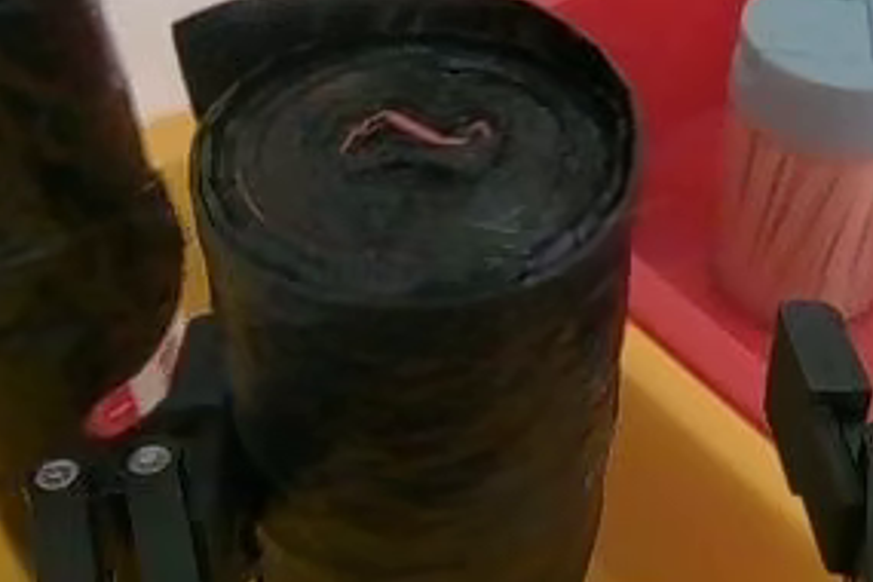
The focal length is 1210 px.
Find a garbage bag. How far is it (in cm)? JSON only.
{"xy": [411, 151], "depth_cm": 12.4}
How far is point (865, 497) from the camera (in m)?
0.131
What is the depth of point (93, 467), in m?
0.132
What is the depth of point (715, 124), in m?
0.384
